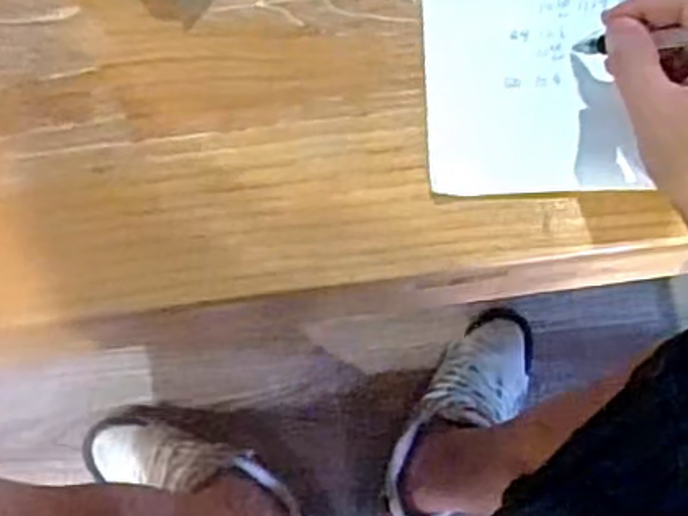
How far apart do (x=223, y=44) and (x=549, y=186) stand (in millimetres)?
191

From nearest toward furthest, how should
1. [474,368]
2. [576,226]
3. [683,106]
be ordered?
[683,106]
[576,226]
[474,368]

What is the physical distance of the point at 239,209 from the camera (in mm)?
485

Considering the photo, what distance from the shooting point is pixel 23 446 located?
1163 millimetres

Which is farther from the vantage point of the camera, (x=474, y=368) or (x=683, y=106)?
(x=474, y=368)

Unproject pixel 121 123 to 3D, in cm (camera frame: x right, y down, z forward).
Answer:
(-11.6, -7.1, 50.0)

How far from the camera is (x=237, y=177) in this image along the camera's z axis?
48.8 cm

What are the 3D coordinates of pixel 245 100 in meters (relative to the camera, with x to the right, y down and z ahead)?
(-0.051, -0.084, 0.500)

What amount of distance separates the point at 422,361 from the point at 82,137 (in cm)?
75.7

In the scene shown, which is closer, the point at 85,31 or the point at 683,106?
the point at 683,106

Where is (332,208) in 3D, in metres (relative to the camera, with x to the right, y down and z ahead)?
(-0.005, -0.026, 0.482)

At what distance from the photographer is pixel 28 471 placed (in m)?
1.17

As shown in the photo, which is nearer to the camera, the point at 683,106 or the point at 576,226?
the point at 683,106

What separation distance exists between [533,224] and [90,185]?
229 millimetres

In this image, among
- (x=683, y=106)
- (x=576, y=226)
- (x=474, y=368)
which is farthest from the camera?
(x=474, y=368)

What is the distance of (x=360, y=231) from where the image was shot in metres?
0.48

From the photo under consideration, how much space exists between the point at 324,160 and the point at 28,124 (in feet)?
0.51

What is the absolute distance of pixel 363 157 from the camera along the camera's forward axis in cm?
48.8

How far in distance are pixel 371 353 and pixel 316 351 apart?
7.4cm

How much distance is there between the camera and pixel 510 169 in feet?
1.58

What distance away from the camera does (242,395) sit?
47.79 inches

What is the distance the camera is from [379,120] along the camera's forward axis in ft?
1.61

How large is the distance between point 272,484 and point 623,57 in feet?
2.39
